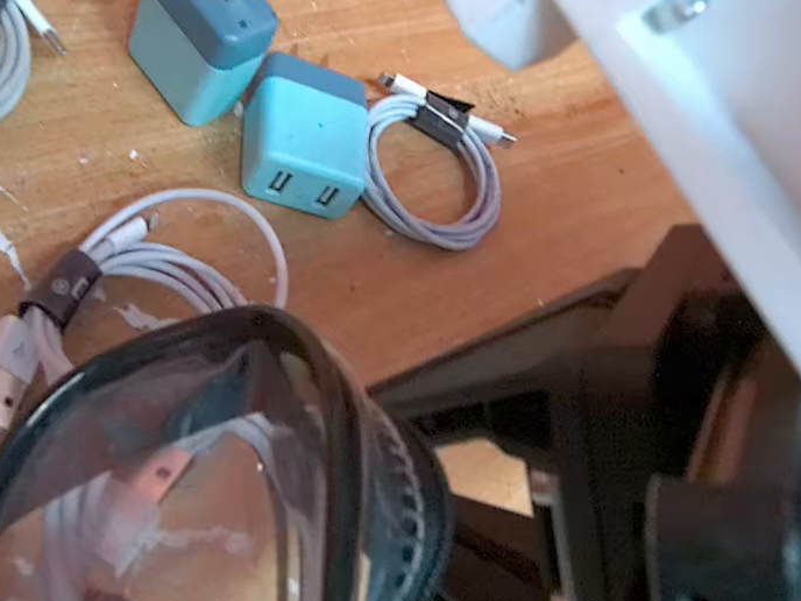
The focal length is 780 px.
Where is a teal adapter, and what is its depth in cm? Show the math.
Location: (307, 103)
Opposite edges: (289, 206), (325, 69)
Apparent span = sqrt((325 - 289)^2 + (206 - 69)^2) = 142 px
Actual span ≈ 4.9 cm
Depth = focal length * actual span / apparent span = 780 * 4.9 / 142 = 26.9 cm
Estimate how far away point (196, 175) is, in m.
0.273
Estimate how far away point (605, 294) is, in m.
0.141
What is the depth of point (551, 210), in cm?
35.3
